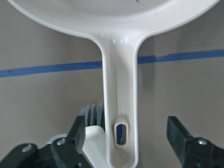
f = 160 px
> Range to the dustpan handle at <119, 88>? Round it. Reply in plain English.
21 cm from the camera.
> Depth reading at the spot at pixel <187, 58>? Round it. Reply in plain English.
The spot at pixel <187, 58> sits about 21 cm away.
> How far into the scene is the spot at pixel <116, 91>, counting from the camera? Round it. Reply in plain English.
Roughly 21 cm.
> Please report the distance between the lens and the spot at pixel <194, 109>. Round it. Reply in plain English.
24 cm.
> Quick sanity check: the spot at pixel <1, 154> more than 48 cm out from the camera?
nope
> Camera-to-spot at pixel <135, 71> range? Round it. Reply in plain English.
Roughly 21 cm.
